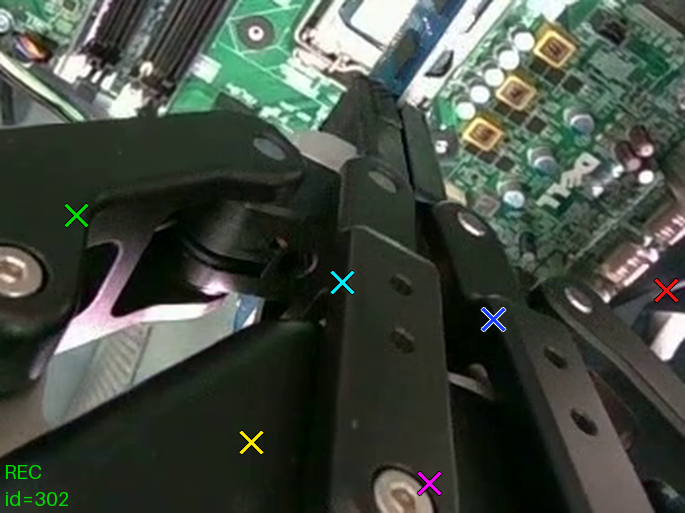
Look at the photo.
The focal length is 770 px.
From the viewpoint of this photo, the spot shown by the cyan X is nine centimetres away.
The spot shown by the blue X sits ten centimetres from the camera.
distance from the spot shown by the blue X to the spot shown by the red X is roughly fifteen centimetres
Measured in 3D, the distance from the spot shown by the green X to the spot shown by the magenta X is five centimetres.
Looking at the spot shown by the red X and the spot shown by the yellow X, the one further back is the spot shown by the red X.
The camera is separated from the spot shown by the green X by eight centimetres.
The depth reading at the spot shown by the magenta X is seven centimetres.
